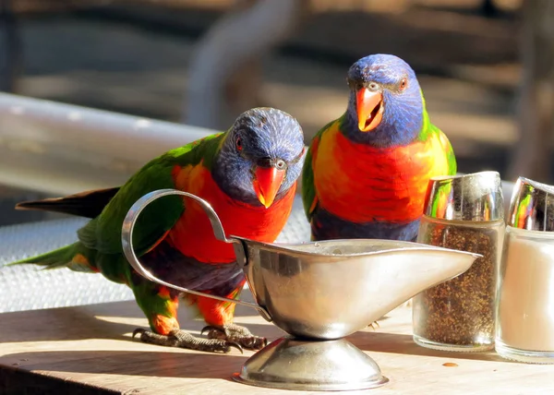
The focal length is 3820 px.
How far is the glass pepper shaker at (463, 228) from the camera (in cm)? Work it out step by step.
Edge pixels: (467, 173), (452, 351)
True size ≈ 9.9 cm
Size in the image = √((467 − 452)² + (351 − 173)²) = 179 px
Depth = focal length × true size / size in the image = 3820 × 9.9 / 179 = 211.3 cm
